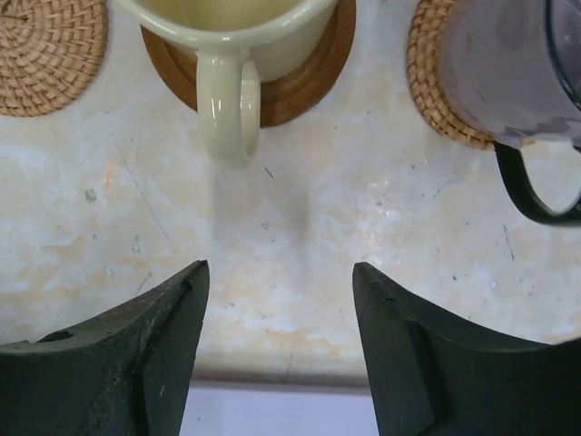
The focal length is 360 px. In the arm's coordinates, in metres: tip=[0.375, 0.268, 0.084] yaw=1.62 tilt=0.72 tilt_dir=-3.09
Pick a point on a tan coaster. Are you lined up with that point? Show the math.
Tan coaster: at (53, 40)
Going straight down, the gripper lands at: (282, 237)
Gap right in the image ≈ -0.120 m
Gap up in the image ≈ 0.106 m
Image right, in the arm's axes = (cos(yaw), sin(yaw)) = (cos(1.62), sin(1.62)) = (-0.049, 0.999)
Image up, in the arm's axes = (-sin(yaw), cos(yaw)) = (-0.999, -0.049)
Move = gap right × image right + gap up × image up = -0.120 × (-0.049, 0.999) + 0.106 × (-0.999, -0.049) = (-0.100, -0.125) m
Target = tip + move = (0.375, 0.268) + (-0.100, -0.125) = (0.275, 0.143) m
Distance to move = √((-0.100)² + (-0.125)²) = 0.160 m
Lined up (within 0.02 m)? 0.160 ≥ 0.02, so no
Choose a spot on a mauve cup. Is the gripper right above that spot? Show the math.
Mauve cup: at (511, 52)
Going straight down, the gripper lands at: (282, 237)
Gap right in the image ≈ 0.079 m
Gap up in the image ≈ 0.083 m
Image right, in the arm's axes = (cos(yaw), sin(yaw)) = (cos(1.62), sin(1.62)) = (-0.049, 0.999)
Image up, in the arm's axes = (-sin(yaw), cos(yaw)) = (-0.999, -0.049)
Move = gap right × image right + gap up × image up = 0.079 × (-0.049, 0.999) + 0.083 × (-0.999, -0.049) = (-0.087, 0.075) m
Target = tip + move = (0.375, 0.268) + (-0.087, 0.075) = (0.288, 0.343) m
Distance to move = √((-0.087)² + 0.075²) = 0.115 m
Lined up (within 0.02 m)? 0.115 ≥ 0.02, so no
